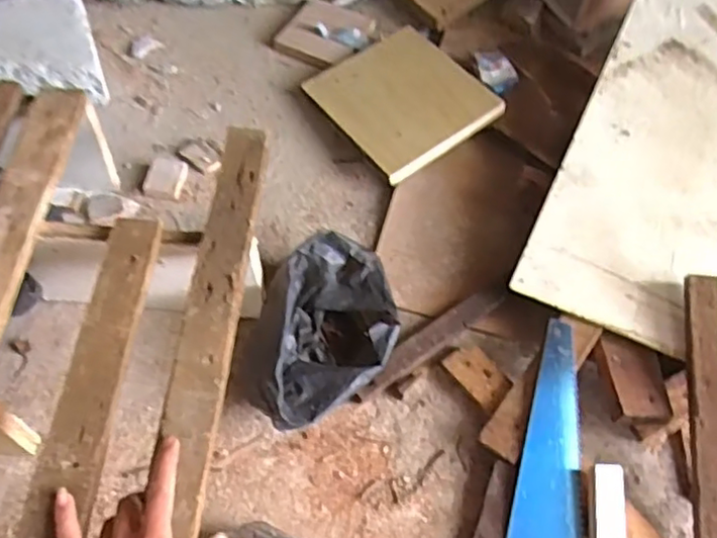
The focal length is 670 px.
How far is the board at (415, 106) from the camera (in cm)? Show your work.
Endpoints: (301, 85), (504, 109)
Actual size ≈ 29.1 cm
Apparent size = sqrt((504 - 301)^2 + (109 - 85)^2) = 204 px
Distance = focal length * actual size / apparent size = 670 * 29.1 / 204 = 95.6 cm
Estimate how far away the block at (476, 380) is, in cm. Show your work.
Endpoints: (453, 350), (501, 401)
Actual size ≈ 7.9 cm
Apparent size = sqrt((501 - 453)^2 + (401 - 350)^2) = 70 px
Distance = focal length * actual size / apparent size = 670 * 7.9 / 70 = 75.6 cm
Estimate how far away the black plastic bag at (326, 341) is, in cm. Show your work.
Endpoints: (321, 230), (320, 418)
Actual size ≈ 20.5 cm
Apparent size = sqrt((321 - 320)^2 + (418 - 230)^2) = 188 px
Distance = focal length * actual size / apparent size = 670 * 20.5 / 188 = 73.1 cm
